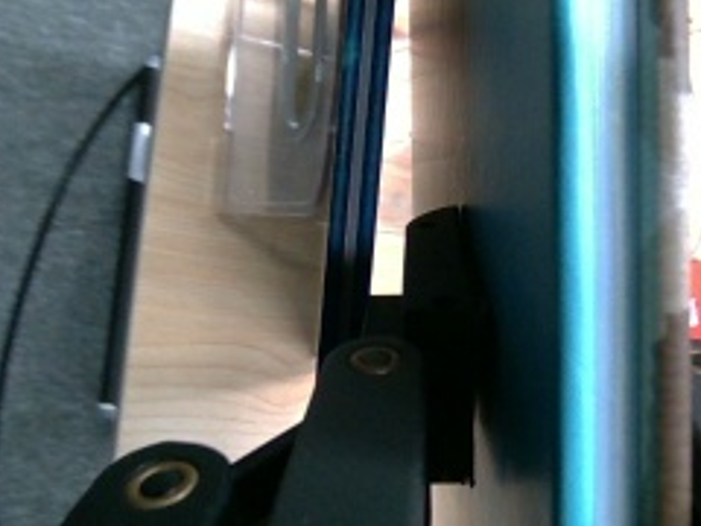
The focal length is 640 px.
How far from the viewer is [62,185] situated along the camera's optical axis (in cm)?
93.0

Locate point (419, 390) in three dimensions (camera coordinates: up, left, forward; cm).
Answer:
(-1.5, -0.8, 7.3)

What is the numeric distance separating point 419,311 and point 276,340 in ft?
1.02

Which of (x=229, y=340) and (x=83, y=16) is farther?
(x=83, y=16)

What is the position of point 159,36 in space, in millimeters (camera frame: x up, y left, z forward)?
(333, 277, 970)

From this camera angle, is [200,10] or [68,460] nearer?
[200,10]

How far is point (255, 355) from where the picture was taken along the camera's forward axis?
1.264ft

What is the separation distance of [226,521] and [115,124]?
973mm

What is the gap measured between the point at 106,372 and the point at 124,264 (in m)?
0.16

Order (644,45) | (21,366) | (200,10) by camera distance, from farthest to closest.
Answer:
(21,366) > (200,10) > (644,45)

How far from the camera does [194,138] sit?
0.36m

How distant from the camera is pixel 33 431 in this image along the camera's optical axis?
93.6cm

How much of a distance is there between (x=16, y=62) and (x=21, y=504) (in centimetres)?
59.7

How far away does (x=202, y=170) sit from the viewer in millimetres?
362

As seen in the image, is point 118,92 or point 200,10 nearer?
point 200,10

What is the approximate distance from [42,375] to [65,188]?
26.0 cm

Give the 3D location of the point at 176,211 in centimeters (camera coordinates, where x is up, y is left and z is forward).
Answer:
(2.8, 9.2, 35.8)

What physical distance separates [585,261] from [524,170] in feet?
0.05

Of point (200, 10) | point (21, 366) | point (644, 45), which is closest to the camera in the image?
point (644, 45)

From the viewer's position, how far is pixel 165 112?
353 mm

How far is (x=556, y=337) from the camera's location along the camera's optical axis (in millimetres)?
55

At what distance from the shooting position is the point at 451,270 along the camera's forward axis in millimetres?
93

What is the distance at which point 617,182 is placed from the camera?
0.05 meters
